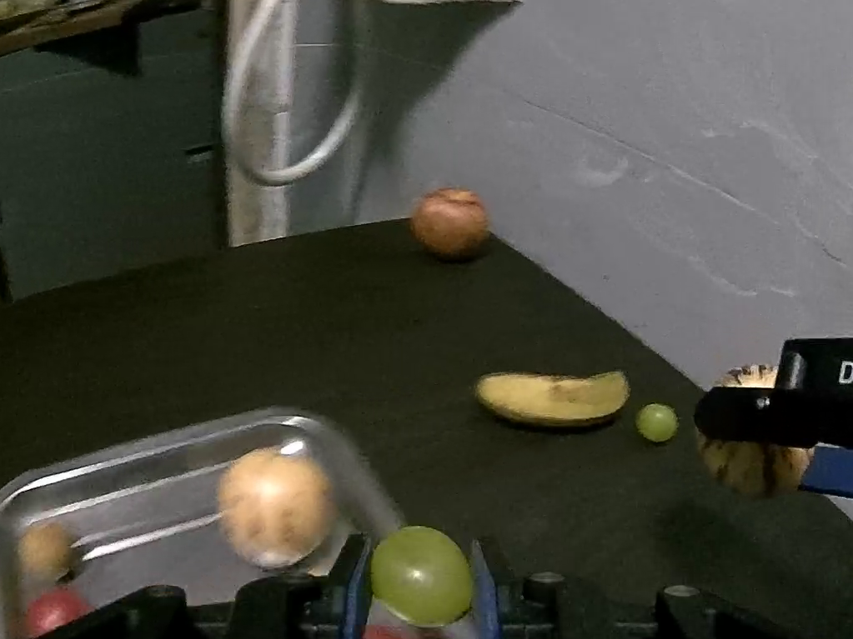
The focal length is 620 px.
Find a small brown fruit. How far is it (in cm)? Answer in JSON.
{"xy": [44, 550], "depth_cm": 24.4}
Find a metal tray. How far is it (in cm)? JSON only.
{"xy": [138, 457], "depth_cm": 30.8}
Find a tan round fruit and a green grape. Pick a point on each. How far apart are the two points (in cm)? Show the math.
Tan round fruit: at (272, 507), depth ~ 26.2 cm
Green grape: at (414, 571), depth ~ 13.6 cm
Gap in the image plane ~ 6.4 cm
Depth gap = 26.2 - 13.6 = 12.6 cm
Total distance = sqrt(gap in the image plane**2 + depth gap**2) = sqrt(6.4**2 + 12.6**2) = 14.1 cm
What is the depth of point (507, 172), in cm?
56.7
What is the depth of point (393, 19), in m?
0.628
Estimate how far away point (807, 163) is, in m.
0.323
